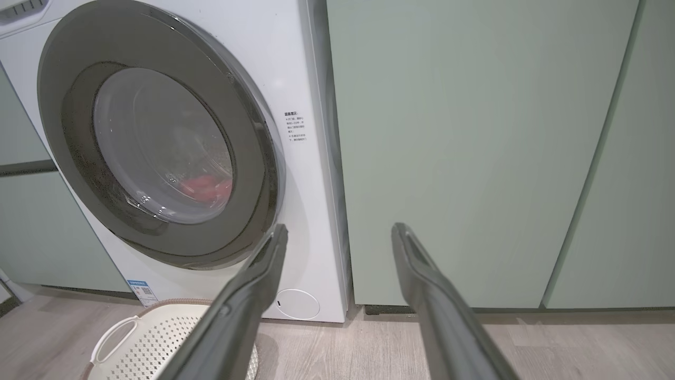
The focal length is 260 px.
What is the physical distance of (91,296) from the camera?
93.5 centimetres

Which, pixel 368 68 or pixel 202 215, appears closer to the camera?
pixel 368 68

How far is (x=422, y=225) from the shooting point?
52.8cm

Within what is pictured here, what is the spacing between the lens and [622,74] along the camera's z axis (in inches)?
14.27

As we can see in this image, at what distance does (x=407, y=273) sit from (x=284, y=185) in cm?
44.6

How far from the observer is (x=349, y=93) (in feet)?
1.387

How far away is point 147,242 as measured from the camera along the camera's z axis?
593 millimetres

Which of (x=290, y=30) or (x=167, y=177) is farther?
(x=167, y=177)

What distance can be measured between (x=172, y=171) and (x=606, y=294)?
40.92 inches

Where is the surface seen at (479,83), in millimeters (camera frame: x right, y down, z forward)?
(218, -200, 394)

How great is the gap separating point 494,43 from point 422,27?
4.29 inches

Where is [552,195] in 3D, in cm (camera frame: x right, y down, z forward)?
(39.4, -3.2, 46.4)

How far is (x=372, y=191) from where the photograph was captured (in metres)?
0.504

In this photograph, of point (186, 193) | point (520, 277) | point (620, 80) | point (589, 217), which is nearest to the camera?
point (620, 80)

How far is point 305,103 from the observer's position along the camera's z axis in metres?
0.426

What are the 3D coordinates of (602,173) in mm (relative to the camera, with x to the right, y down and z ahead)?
(464, -69, 434)

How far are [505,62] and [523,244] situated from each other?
1.145ft

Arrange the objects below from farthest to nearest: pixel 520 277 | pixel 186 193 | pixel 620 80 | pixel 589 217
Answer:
pixel 186 193
pixel 520 277
pixel 589 217
pixel 620 80

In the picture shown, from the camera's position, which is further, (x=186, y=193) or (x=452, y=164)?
(x=186, y=193)

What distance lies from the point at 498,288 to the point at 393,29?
568 mm

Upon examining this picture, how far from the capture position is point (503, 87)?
0.392 metres

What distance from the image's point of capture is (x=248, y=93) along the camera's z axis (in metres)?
0.413

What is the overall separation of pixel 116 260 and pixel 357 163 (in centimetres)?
72.7
